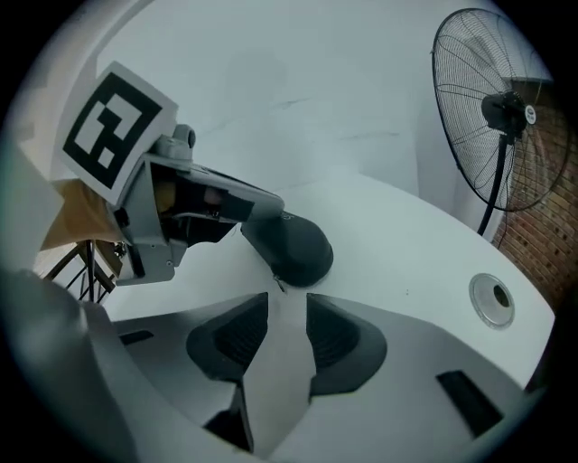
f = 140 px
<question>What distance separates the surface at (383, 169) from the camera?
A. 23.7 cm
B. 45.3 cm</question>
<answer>B.</answer>
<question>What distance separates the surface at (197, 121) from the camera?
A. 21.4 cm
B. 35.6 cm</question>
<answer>B.</answer>
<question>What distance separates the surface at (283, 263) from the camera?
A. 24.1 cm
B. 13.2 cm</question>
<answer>B.</answer>
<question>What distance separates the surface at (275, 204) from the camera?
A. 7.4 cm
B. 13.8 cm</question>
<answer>B.</answer>
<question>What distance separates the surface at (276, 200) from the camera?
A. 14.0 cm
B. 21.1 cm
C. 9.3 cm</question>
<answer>A.</answer>
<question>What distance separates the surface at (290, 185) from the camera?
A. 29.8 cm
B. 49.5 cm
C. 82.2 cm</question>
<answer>B.</answer>
